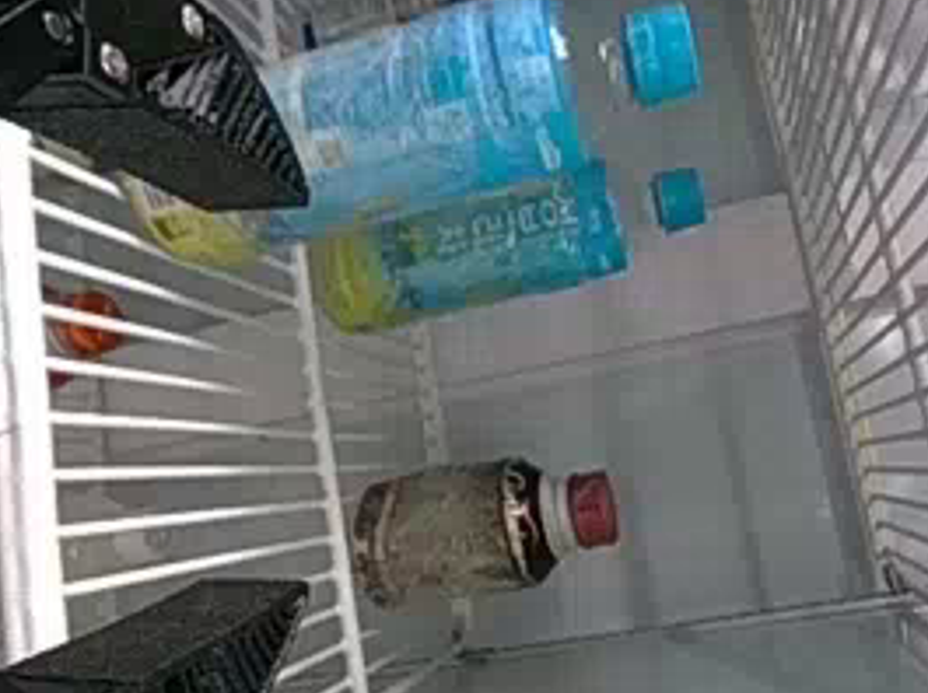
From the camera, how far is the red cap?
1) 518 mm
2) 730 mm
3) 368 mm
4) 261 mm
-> 3) 368 mm
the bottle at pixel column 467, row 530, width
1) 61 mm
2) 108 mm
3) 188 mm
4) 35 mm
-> 1) 61 mm
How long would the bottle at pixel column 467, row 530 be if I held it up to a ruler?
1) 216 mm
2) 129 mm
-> 2) 129 mm
